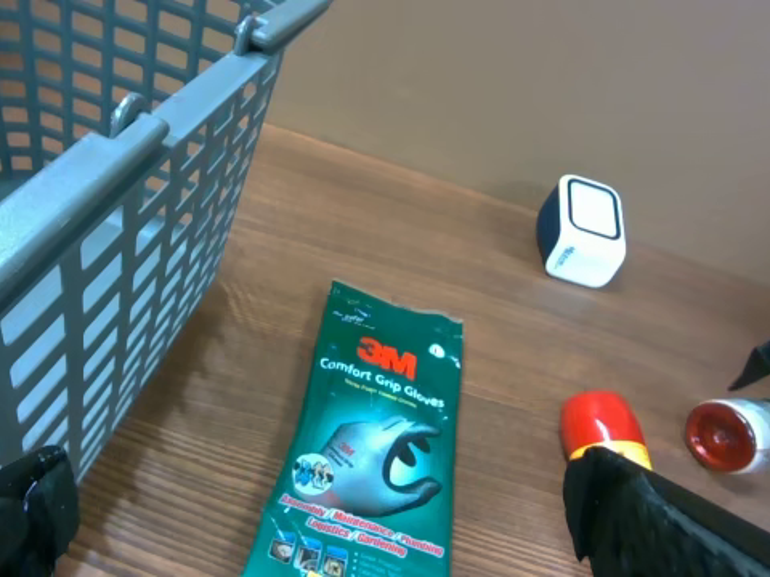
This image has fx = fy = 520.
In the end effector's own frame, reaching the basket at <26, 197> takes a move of 2.6 inches left, 1.6 inches up and 1.6 inches forward.
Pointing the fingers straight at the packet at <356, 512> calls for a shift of 0.7 inches right and 8.7 inches down.
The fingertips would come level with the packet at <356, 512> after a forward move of 7.2 inches.
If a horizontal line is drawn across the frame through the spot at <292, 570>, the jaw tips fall above it.
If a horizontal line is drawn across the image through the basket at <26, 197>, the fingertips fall below it.
